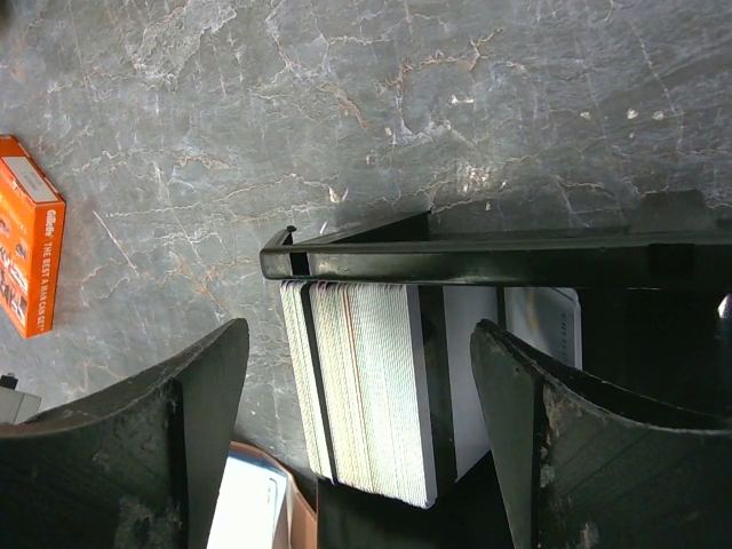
How far into the scene is the spot at (358, 180), counting from the camera? (Unit: m) Leave out the unit.

0.206

Of the spot at (452, 173) and the spot at (310, 176), which one is farther from the camera?

spot at (310, 176)

Is the spot at (267, 477) more in the foreground than the spot at (499, 349)?

no

Compute the depth of the spot at (436, 255) in camera coordinates. (Unit: m) Leave out the unit.

0.105

Can you tell how far the spot at (702, 23) is from the camera? (Unit: m) Leave out the unit.

0.127

